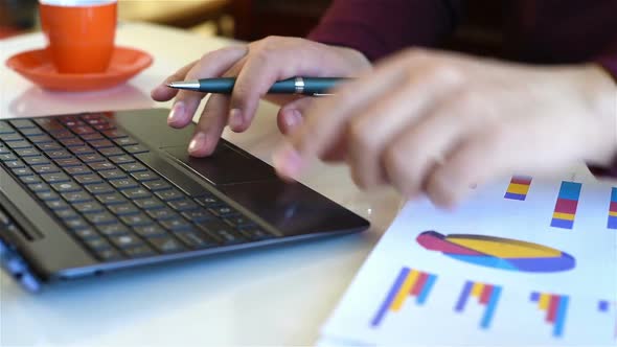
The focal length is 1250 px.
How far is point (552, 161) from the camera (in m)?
0.696
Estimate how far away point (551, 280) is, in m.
0.707
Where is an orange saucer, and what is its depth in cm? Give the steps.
Position in the image: (76, 81)
Opposite edges: (7, 66), (151, 64)
Apparent size = √((151 − 7)² + (66 − 64)²) = 144 px
Actual size ≈ 12.3 cm
Depth = focal length × actual size ÷ apparent size = 1250 × 12.3 ÷ 144 = 106.8 cm
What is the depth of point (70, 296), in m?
0.693
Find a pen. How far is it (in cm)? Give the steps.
Position in the image: (276, 88)
Opposite edges: (167, 86), (345, 79)
Apparent size = √((345 − 167)² + (86 − 79)²) = 178 px
Actual size ≈ 12.7 cm
Depth = focal length × actual size ÷ apparent size = 1250 × 12.7 ÷ 178 = 89.2 cm
